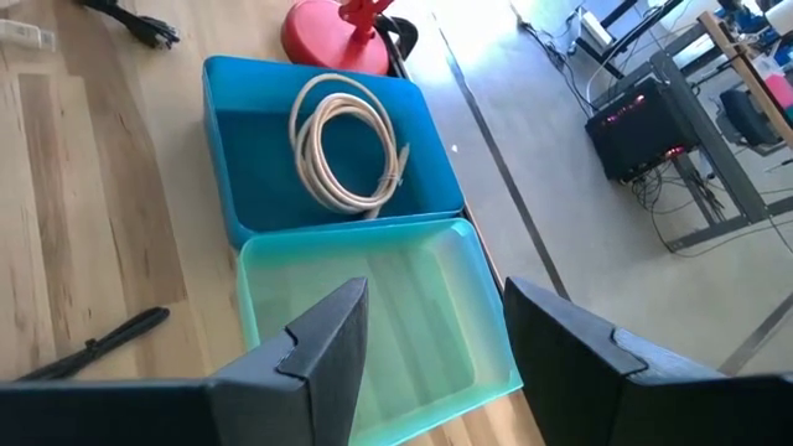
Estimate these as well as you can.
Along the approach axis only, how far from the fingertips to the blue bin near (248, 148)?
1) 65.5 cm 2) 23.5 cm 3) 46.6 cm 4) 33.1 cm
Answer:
4
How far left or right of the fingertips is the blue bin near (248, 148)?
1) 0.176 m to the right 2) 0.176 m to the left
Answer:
2
